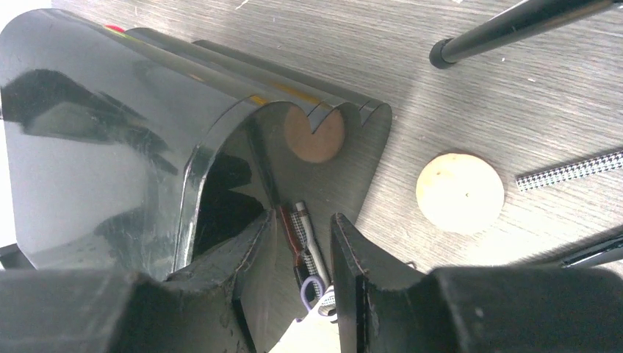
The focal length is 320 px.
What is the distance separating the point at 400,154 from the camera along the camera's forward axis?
0.26m

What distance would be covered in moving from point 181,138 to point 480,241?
220 millimetres

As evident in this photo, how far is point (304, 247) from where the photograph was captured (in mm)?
178

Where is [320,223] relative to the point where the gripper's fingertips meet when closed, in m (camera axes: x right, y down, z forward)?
(0.011, 0.008, 0.047)

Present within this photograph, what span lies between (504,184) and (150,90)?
0.738 ft

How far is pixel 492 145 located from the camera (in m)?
0.22

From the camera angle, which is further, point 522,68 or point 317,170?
point 522,68

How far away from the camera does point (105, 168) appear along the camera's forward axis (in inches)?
5.75

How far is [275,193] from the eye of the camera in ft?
0.49

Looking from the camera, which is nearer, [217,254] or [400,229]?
[217,254]

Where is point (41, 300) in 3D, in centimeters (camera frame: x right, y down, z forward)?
(-2.7, 1.2, 3.2)

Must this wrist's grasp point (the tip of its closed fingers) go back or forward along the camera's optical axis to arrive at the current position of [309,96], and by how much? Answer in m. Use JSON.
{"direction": "forward", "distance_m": 0.028}

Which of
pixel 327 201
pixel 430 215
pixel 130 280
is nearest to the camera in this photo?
pixel 130 280

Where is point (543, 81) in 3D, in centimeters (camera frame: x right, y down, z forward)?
(14.8, -6.2, 19.8)

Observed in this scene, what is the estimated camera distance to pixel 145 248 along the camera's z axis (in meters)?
0.14

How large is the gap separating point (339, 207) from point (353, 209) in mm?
39

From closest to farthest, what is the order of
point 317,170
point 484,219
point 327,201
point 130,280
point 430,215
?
point 130,280 → point 317,170 → point 327,201 → point 484,219 → point 430,215

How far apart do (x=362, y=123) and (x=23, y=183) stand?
0.22 metres

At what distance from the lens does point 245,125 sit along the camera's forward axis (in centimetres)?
11.7

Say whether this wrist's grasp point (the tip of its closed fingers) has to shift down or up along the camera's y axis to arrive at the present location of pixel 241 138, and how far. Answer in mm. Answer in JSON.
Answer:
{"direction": "up", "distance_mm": 34}

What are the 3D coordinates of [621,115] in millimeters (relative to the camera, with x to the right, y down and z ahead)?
(181, -38, 182)

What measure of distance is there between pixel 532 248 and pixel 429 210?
0.235 feet

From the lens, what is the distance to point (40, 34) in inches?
6.89

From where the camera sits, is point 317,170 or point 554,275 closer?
point 554,275

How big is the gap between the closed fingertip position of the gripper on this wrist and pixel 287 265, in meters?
0.03

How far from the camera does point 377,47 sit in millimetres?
249

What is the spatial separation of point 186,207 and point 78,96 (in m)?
0.09
